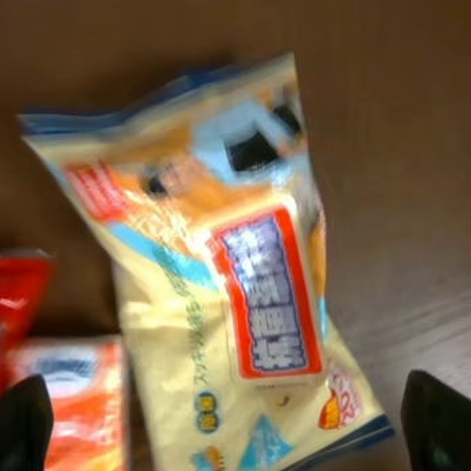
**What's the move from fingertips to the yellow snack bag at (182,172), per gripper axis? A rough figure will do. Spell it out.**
left two centimetres, then up one centimetre, then forward twelve centimetres

